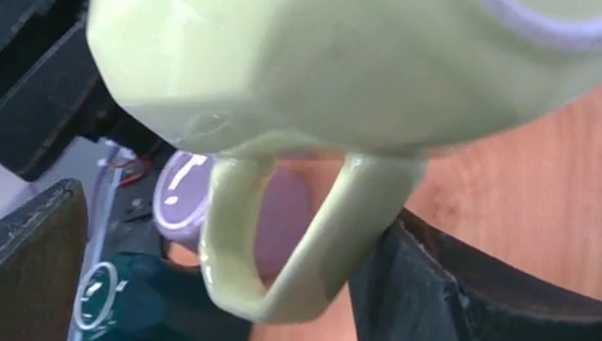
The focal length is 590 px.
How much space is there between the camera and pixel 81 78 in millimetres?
168

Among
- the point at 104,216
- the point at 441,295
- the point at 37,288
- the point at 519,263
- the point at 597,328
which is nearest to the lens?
the point at 597,328

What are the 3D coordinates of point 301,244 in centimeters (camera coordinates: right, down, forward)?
(0.0, 1.4, 11.5)

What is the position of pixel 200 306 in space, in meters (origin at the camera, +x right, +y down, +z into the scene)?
(-0.072, 0.095, 0.414)

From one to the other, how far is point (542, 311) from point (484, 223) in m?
0.299

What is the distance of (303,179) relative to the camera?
1.542 ft

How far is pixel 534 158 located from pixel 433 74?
30.0 cm

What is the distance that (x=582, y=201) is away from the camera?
329 millimetres

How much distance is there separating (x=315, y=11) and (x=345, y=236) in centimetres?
4.8

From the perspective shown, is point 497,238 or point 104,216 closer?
point 497,238

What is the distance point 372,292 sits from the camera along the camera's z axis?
11.8 cm

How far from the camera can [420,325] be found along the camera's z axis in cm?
9.3

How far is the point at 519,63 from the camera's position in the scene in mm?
75

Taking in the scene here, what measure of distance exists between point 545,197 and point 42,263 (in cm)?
29.7

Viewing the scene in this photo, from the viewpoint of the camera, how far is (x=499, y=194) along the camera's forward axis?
0.361m

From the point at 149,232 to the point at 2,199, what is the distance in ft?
1.243

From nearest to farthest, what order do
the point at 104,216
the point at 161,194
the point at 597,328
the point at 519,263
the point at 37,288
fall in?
the point at 597,328
the point at 37,288
the point at 519,263
the point at 161,194
the point at 104,216

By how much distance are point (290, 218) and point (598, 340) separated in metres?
0.386

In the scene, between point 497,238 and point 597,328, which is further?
point 497,238

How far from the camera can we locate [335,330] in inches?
15.64

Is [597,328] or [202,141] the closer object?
[597,328]

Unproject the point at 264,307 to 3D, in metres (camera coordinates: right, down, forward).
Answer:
(-0.008, 0.028, 0.124)

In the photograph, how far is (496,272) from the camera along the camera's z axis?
93 millimetres
